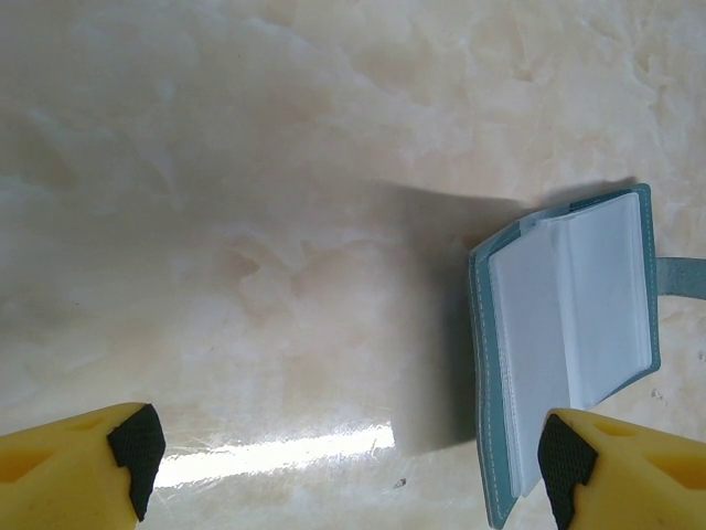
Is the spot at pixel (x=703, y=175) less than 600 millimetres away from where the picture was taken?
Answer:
yes
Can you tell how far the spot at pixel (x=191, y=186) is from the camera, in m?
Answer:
It's 0.13 metres away.
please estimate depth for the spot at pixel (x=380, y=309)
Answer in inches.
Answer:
Close to 6 inches.
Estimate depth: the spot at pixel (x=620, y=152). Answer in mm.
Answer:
The depth is 218 millimetres.
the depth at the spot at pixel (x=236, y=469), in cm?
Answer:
I'd estimate 14 centimetres.
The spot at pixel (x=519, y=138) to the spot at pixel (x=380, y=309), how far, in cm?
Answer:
It comes to 10 centimetres.
